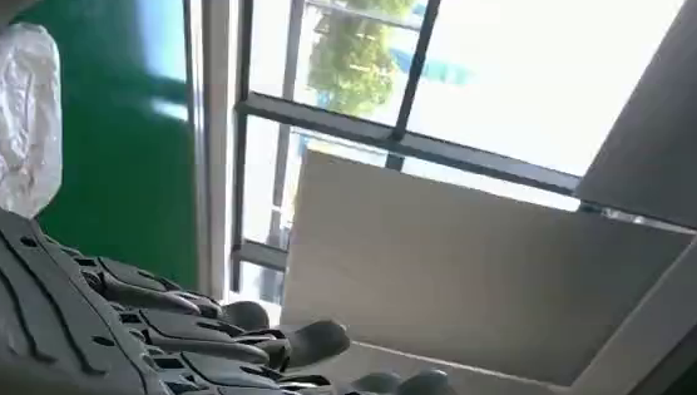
Q: Estimate, in the real 3D scene, the distance from pixel column 454, row 126 to pixel column 538, row 296. No need to be exact.
A: 5 feet
Q: Estimate, in the real 3D scene, the distance from pixel column 355, row 272 to pixel column 386, row 117. No need to be exact.
A: 4 feet
Q: Estimate, in the real 3D scene, the distance from pixel column 370, row 329 to pixel column 419, row 127. No need to be exact.
A: 6 feet
Q: Of pixel column 454, row 126 and pixel column 355, row 272, is the latter farther from the camera?
A: yep
